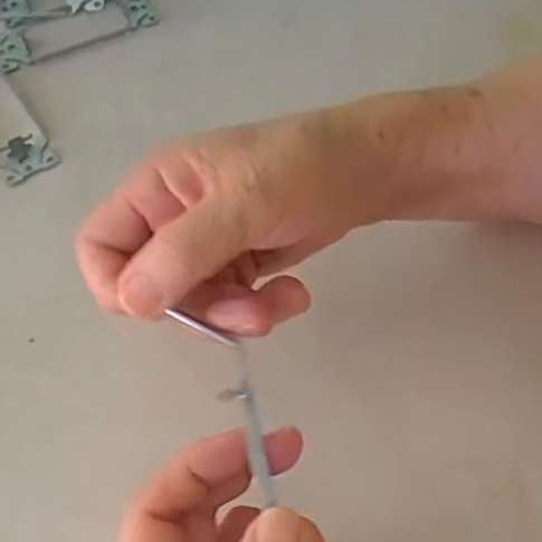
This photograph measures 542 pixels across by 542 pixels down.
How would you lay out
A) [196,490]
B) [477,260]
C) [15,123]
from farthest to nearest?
1. [15,123]
2. [477,260]
3. [196,490]

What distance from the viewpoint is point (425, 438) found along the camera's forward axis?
0.338 meters

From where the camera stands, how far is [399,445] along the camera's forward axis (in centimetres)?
33.5

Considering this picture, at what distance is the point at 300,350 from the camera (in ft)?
1.136

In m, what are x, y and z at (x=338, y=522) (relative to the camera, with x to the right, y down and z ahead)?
(0.031, 0.115, 0.317)

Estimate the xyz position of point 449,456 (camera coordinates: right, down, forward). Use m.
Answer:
(0.086, 0.090, 0.335)

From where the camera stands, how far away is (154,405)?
33.6cm

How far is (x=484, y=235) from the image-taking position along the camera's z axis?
38.1cm

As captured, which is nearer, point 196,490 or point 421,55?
point 196,490

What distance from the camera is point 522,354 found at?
0.364 m

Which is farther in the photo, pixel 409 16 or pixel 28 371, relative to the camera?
pixel 409 16

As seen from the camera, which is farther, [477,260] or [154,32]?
[154,32]

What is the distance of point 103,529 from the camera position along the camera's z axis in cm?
31.7

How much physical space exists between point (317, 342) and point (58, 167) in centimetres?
18.8

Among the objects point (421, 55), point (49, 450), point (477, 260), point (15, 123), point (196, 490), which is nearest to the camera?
point (196, 490)

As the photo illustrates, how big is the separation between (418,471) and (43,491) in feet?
0.580

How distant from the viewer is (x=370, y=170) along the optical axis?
301 mm

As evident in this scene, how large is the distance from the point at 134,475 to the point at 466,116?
0.748 ft

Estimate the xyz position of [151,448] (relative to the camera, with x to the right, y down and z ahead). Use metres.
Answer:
(-0.057, 0.085, 0.331)

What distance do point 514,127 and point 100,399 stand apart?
9.32 inches

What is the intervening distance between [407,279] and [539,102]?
0.107 m

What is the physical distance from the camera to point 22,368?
0.349 meters

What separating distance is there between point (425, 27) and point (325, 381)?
275 millimetres
